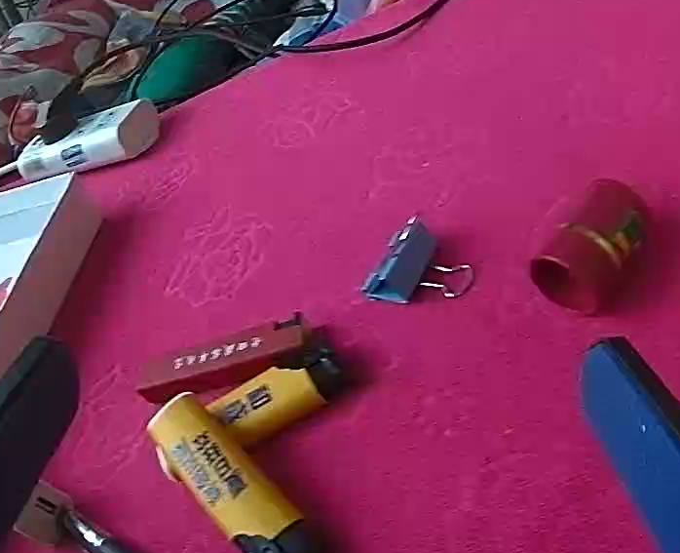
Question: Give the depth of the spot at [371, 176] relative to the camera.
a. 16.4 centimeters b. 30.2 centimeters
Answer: b.

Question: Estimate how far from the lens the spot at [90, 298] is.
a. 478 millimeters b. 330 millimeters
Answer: b.

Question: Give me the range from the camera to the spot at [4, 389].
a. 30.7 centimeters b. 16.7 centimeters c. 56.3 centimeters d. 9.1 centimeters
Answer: d.

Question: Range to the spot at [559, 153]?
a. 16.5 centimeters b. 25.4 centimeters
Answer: b.

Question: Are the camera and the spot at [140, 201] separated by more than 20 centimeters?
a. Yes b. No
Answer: a.

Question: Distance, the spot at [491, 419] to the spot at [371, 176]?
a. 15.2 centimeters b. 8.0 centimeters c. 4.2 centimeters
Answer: a.

